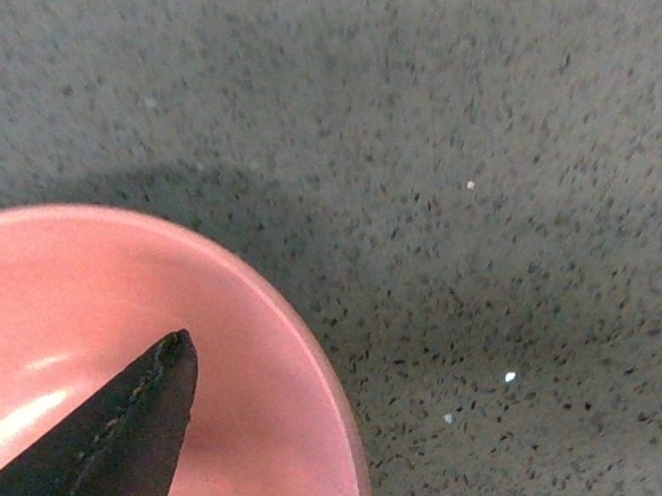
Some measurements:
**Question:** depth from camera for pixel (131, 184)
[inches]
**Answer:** ~8.6 inches.

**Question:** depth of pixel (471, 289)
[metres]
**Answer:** ~0.194 metres.

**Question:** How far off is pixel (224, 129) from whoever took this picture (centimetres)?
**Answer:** ~22.0 centimetres.

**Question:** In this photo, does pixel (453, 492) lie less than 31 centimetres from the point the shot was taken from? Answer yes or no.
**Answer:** Yes.

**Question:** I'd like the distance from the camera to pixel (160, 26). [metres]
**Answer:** ~0.236 metres.

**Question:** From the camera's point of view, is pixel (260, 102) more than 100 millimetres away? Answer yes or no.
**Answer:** Yes.

